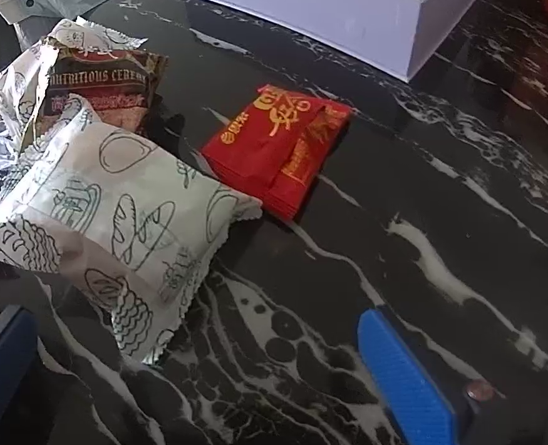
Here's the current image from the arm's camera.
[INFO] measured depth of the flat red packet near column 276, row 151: 17.6 centimetres
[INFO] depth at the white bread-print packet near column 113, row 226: 12.2 centimetres
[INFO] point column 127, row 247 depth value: 12.2 centimetres
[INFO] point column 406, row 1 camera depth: 18.4 centimetres
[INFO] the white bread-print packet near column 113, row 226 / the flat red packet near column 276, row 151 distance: 8.4 centimetres
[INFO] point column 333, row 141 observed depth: 19.9 centimetres
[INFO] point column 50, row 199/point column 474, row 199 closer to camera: point column 50, row 199
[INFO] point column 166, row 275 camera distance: 13.1 centimetres
